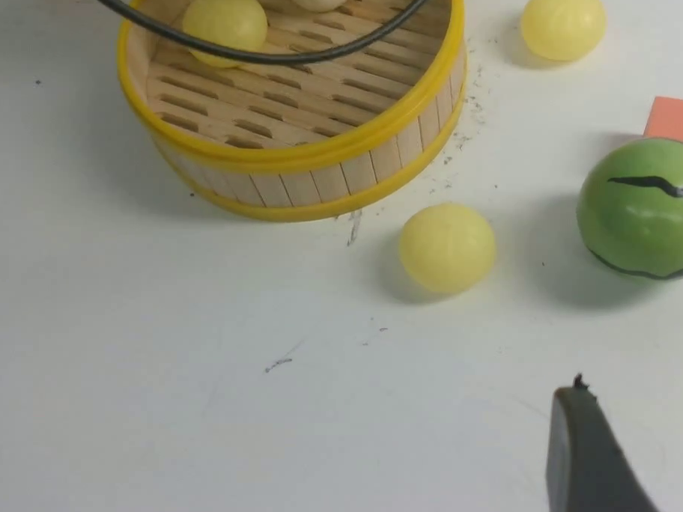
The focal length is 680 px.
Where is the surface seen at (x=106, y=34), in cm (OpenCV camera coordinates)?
(-18.2, -17.3, 54.8)

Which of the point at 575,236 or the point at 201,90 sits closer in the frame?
the point at 575,236

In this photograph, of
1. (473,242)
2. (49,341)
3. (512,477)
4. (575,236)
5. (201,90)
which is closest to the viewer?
(512,477)

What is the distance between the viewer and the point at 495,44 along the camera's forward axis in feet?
1.564

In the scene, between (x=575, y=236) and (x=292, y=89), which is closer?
(x=575, y=236)

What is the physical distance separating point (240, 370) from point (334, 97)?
0.594 ft

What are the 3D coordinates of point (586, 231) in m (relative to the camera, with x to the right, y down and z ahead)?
(0.127, -0.013, 0.347)

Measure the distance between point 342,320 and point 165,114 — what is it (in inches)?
7.10

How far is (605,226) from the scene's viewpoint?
33.3cm

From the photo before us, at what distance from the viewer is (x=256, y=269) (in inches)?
16.60

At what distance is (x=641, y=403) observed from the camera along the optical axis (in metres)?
0.340

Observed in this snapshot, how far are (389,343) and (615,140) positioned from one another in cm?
19.3

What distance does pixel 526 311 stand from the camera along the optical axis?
0.376 m

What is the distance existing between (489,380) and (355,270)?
0.341 feet

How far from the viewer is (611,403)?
0.343 meters

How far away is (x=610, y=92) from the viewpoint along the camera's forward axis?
1.440 ft

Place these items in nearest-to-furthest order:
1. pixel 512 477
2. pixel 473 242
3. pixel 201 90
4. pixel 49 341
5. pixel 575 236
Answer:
1. pixel 512 477
2. pixel 473 242
3. pixel 575 236
4. pixel 49 341
5. pixel 201 90

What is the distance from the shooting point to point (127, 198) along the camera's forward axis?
46.6 centimetres

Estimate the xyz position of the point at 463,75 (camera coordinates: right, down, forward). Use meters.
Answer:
(0.079, -0.117, 0.438)

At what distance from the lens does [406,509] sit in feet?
1.109

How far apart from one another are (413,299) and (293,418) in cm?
9.5

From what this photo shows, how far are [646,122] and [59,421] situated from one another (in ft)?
1.253

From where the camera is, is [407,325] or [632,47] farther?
[632,47]
